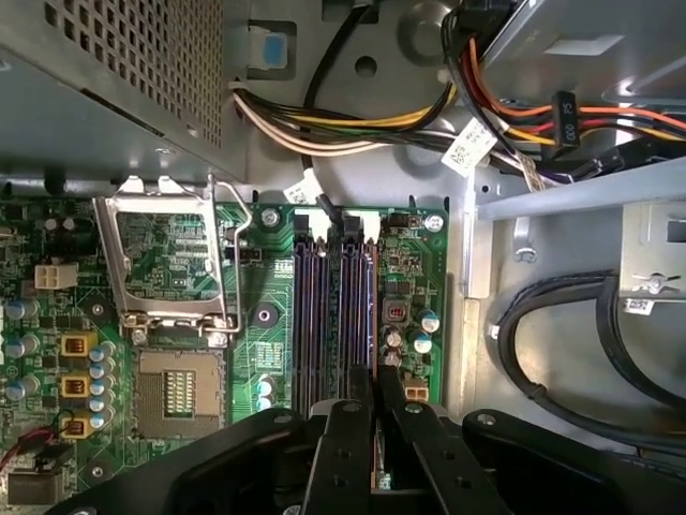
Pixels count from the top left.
- How far back from the lens is the point at x=438, y=343? Tell me briefly.
- It's roughly 7.5 inches from the lens.
- How far is the point at x=129, y=408 from me, looking through this camera? Tell me briefly.
- 7.5 inches.
- Tell me how far into the scene the point at x=444, y=293 sits, measured from the camera. Tell me briefly.
- The point at x=444, y=293 sits about 7.5 inches away.
- Now find how far the point at x=370, y=52 is from the point at x=230, y=364. Tell me briefly.
- Roughly 6.1 inches.
- So how far away from us is the point at x=230, y=364 in this picture? Tell me briefly.
- Close to 7.5 inches.
- how far away is the point at x=370, y=52 from the camera in this shot
Tell me briefly.
- The point at x=370, y=52 sits about 7.6 inches away.
